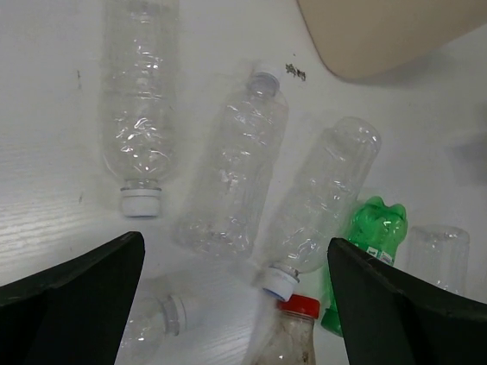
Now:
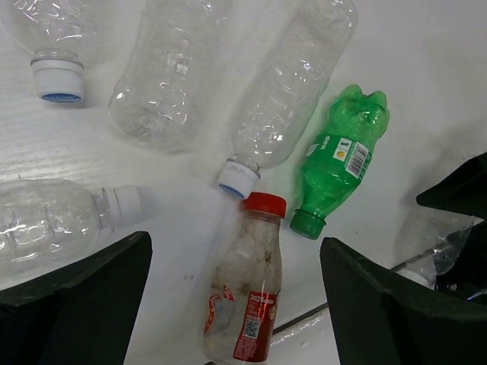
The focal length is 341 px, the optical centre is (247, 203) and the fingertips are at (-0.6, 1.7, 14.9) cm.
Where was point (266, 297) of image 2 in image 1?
out of view
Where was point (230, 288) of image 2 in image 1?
out of view
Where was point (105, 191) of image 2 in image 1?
[173, 302]
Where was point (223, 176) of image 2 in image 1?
[268, 281]
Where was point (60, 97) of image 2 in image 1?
[142, 217]
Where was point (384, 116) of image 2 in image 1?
[404, 226]
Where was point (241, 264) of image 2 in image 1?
[279, 361]
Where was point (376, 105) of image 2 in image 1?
[396, 215]
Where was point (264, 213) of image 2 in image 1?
[301, 314]
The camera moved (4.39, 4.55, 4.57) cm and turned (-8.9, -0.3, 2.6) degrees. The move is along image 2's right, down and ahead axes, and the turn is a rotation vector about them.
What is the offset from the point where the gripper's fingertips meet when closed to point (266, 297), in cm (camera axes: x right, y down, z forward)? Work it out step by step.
Match in image 1: out of view, so can't triangulate
Depth by eye: about 27.8 cm
Right of the camera = (x - centre x) * depth / focal length = (266 - 247) * 27.8 / 341 = 1.5 cm
Down from the camera = (y - centre y) * depth / focal length = (297 - 203) * 27.8 / 341 = 7.7 cm
Offset = (right, down, depth) - fingertips = (1.5, 7.7, 27.8) - (-0.6, 1.7, 14.9) = (2.1, 6.0, 12.9) cm
Between the fingers? no
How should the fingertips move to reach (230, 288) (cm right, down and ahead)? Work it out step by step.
Match in image 1: out of view, so can't triangulate
Depth by eye: about 29.3 cm
Right of the camera = (x - centre x) * depth / focal length = (230 - 247) * 29.3 / 341 = -1.5 cm
Down from the camera = (y - centre y) * depth / focal length = (288 - 203) * 29.3 / 341 = 7.3 cm
Offset = (right, down, depth) - fingertips = (-1.5, 7.3, 29.3) - (-0.6, 1.7, 14.9) = (-0.9, 5.6, 14.4) cm
Between the fingers? no
